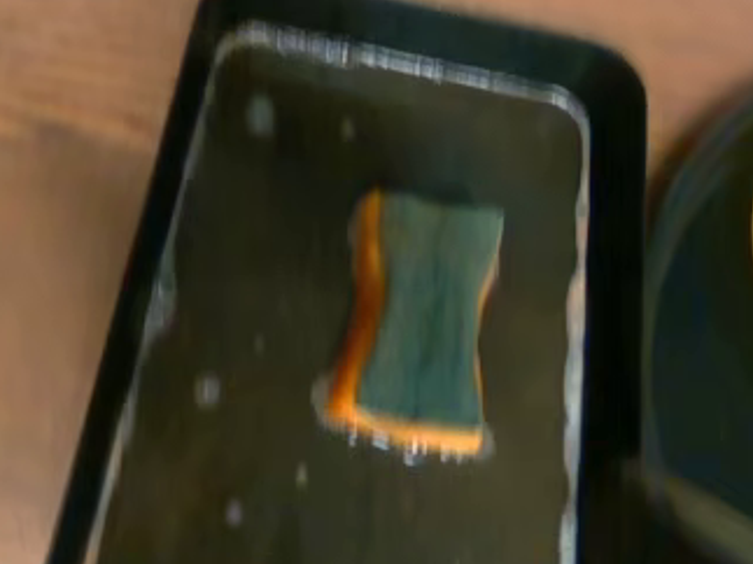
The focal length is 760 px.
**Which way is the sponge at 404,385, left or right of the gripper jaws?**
My answer: right.

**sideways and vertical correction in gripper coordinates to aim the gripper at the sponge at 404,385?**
In the gripper's frame, pointing the fingers straight at the sponge at 404,385 calls for a shift of 1.9 in to the right and 4.1 in down.

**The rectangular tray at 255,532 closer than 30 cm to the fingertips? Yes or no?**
Yes.

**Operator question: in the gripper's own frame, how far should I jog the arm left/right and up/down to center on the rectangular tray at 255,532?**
The gripper should go 0.3 in to the left and 5.7 in down.

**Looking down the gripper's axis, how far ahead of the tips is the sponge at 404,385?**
The sponge at 404,385 is 6.2 in ahead.

